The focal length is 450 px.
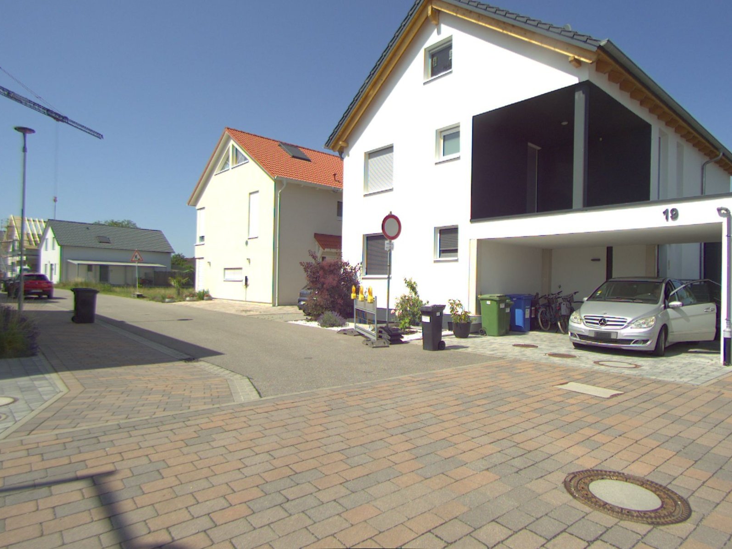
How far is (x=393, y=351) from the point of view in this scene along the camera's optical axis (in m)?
8.84

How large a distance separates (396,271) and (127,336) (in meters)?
7.90

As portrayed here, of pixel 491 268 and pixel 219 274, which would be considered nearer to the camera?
pixel 491 268

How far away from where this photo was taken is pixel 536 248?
15124 mm

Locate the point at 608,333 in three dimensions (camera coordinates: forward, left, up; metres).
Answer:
(9.03, -4.91, -1.15)

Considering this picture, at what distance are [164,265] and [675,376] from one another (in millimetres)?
64699

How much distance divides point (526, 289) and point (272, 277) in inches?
460

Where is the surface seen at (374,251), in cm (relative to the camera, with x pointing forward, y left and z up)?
(1588, -32, 78)

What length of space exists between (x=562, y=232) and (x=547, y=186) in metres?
4.50

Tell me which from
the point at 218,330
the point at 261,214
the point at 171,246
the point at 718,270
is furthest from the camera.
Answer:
the point at 171,246

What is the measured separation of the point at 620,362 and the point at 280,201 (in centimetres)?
1677

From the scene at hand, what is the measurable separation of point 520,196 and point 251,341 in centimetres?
943

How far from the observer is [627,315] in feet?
28.9

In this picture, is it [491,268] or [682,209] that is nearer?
[682,209]

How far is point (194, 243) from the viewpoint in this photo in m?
28.1

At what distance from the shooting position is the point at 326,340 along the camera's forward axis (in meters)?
10.2

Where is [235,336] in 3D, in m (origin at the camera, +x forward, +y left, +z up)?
(10.73, 3.10, -1.42)

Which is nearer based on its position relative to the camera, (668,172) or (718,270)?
(718,270)

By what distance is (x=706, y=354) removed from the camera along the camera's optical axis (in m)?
8.53

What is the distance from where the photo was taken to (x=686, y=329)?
926cm

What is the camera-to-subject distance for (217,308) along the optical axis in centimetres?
1864

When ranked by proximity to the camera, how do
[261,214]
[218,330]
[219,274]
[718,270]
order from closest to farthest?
[718,270]
[218,330]
[261,214]
[219,274]

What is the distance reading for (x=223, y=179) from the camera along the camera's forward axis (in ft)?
82.6
